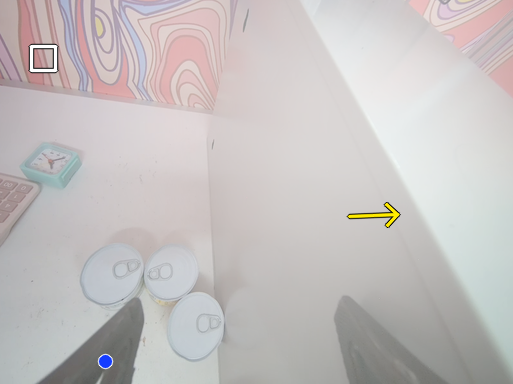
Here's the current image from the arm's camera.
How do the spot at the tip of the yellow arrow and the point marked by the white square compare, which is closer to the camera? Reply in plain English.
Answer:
The spot at the tip of the yellow arrow, I think.
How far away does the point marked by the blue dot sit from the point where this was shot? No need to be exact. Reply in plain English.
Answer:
That's 70 millimetres.
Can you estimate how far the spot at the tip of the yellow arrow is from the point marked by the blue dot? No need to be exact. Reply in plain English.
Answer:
I get 116 millimetres.
